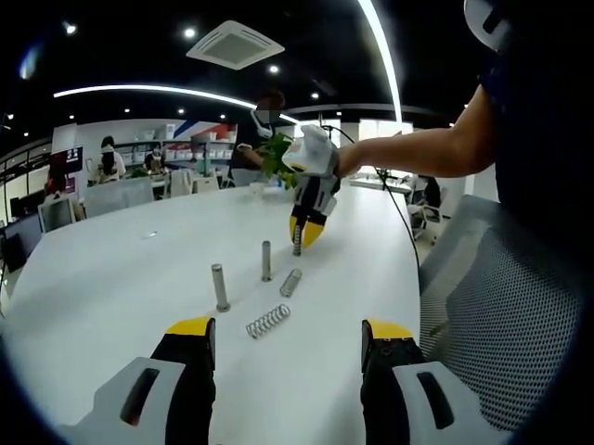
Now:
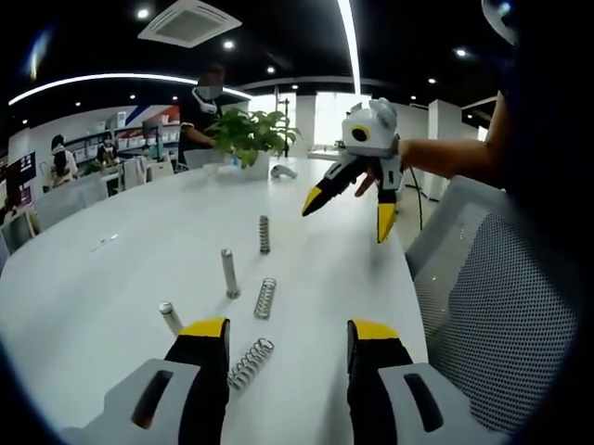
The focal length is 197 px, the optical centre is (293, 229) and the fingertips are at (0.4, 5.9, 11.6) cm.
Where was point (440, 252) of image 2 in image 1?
[448, 266]
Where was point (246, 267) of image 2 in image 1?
[279, 262]
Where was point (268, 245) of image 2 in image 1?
[300, 250]
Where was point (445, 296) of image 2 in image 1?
[447, 303]
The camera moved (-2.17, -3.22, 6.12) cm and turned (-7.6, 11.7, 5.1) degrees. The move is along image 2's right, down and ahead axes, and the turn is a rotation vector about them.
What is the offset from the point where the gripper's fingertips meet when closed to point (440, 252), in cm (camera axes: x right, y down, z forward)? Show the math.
Same point in image 1: (448, 266)
Lens distortion: too large to triangulate
Depth by eye ≈ 23.8 cm
Right of the camera ≈ 22.5 cm
Down from the camera ≈ 3.5 cm
From the fingertips = (right, down, depth) - fingertips = (22.5, 3.5, 23.8) - (0.4, 5.9, 11.6) = (22.1, -2.4, 12.2) cm
If I closed now, would that point be between the fingertips? no
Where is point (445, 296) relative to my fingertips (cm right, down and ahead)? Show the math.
Same point in image 1: (447, 303)
Lens distortion: noticeable, but triangulation still works here
With the camera's turn undone = (447, 303) rotated by (7.6, -11.7, -5.1) degrees = (391, 257)
Shift in x = 391 - 445 = -54 px
Pixels from centre = 391 - 293 = 98 px
Depth = (focal length * move right - pixels from centre * move ahead) / shift = (197 * (-2.17) - 98 * 6.12) / (-54) = (-427.49 - 599.76) / (-54) = -1027.25 / (-54) = 19.0 cm
Right of the camera ≈ 20.1 cm
Down from the camera ≈ 8.8 cm
From the fingertips = (right, down, depth) - fingertips = (20.1, 8.8, 19.0) - (0.4, 5.9, 11.6) = (19.7, 2.9, 7.4) cm
If I closed now, would that point be between the fingertips? no
